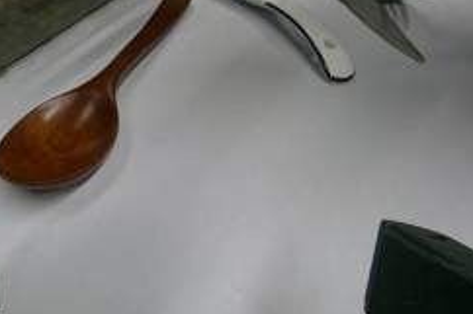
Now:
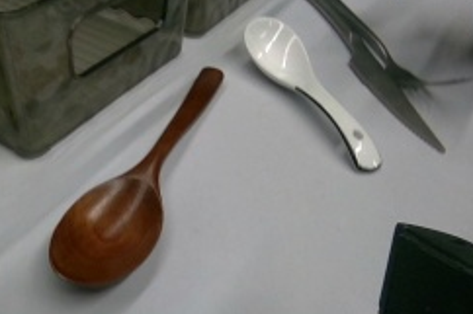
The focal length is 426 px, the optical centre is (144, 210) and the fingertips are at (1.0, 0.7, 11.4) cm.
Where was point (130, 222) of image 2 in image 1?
[84, 132]
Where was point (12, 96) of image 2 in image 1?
out of view
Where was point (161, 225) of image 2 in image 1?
[116, 134]
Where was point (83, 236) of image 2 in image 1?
[35, 147]
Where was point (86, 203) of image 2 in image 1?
[40, 116]
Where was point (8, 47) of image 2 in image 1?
out of view
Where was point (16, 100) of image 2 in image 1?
out of view
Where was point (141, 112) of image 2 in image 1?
[104, 34]
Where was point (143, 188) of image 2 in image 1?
[99, 99]
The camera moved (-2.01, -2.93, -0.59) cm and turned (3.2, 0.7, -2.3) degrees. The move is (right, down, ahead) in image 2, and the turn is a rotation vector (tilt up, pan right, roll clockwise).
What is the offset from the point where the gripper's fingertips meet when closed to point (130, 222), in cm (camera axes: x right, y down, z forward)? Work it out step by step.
In image 1: (84, 132)
Lens distortion: small
With the camera's turn undone = (84, 132) rotated by (-3.2, -0.7, 2.3) degrees = (82, 154)
Parallax in y = 154 − 222 = -68 px
Pixels from centre = 154 − 210 = -56 px
Depth = (focal length × move down − pixels from centre × move ahead) / parallax = (426 × (-2.93) − (-56) × (-0.59)) / (-68) = (-1248.18 − 33.04) / (-68) = -1281.22 / (-68) = 18.8 cm
Right of the camera = (x − centre x) × depth / focal length = (130 − 144) × 18.8 / 426 = -0.6 cm
Down from the camera = (y − centre y) × depth / focal length = (222 − 210) × 18.8 / 426 = 0.5 cm
Offset = (right, down, depth) − fingertips = (-0.6, 0.5, 18.8) − (1.0, 0.7, 11.4) = (-1.6, -0.2, 7.4) cm
Between the fingers? no
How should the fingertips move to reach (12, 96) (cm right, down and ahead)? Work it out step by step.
In image 1: out of view, so can't triangulate
Depth by eye ≈ 19.3 cm
Right of the camera = (x − centre x) × depth / focal length = (12 − 144) × 19.3 / 426 = -6.0 cm
Down from the camera = (y − centre y) × depth / focal length = (96 − 210) × 19.3 / 426 = -5.2 cm
Offset = (right, down, depth) − fingertips = (-6.0, -5.2, 19.3) − (1.0, 0.7, 11.4) = (-7.0, -5.9, 7.9) cm
Between the fingers? no
